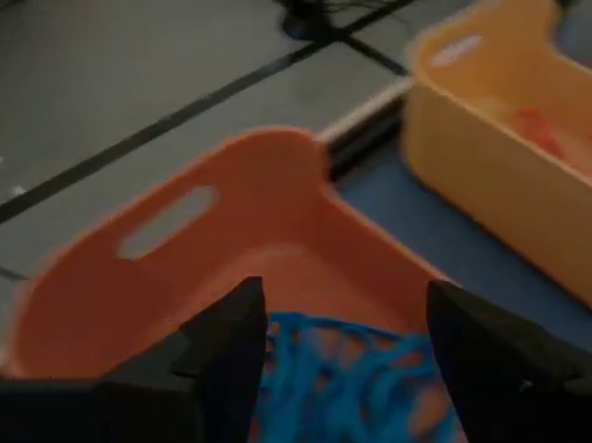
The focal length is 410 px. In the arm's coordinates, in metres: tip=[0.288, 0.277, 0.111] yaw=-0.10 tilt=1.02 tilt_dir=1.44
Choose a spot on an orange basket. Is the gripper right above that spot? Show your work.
Orange basket: at (277, 231)
Where the gripper would land: (329, 397)
Error right in the image ≈ -0.028 m
Error up in the image ≈ 0.091 m
Image right, in the arm's axes = (cos(yaw), sin(yaw)) = (cos(-0.10), sin(-0.10)) = (0.995, -0.100)
Image up, in the arm's axes = (-sin(yaw), cos(yaw)) = (0.100, 0.995)
Move = error right × image right + error up × image up = -0.028 × (0.995, -0.100) + 0.091 × (0.100, 0.995) = (-0.019, 0.093) m
Goal = tip + move = (0.288, 0.277) + (-0.019, 0.093) = (0.269, 0.370) m
Length of the move = √((-0.019)² + 0.093²) = 0.095 m
Lined up (within 0.02 m)? 0.095 ≥ 0.02, so no
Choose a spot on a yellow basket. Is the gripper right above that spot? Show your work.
Yellow basket: at (492, 69)
Where the gripper would land: (329, 397)
Error right in the image ≈ 0.124 m
Error up in the image ≈ 0.228 m
Image right, in the arm's axes = (cos(yaw), sin(yaw)) = (cos(-0.10), sin(-0.10)) = (0.995, -0.100)
Image up, in the arm's axes = (-sin(yaw), cos(yaw)) = (0.100, 0.995)
Move = error right × image right + error up × image up = 0.124 × (0.995, -0.100) + 0.228 × (0.100, 0.995) = (0.146, 0.214) m
Goal = tip + move = (0.288, 0.277) + (0.146, 0.214) = (0.434, 0.491) m
Length of the move = √(0.146² + 0.214²) = 0.259 m
Lined up (within 0.02 m)? 0.259 ≥ 0.02, so no
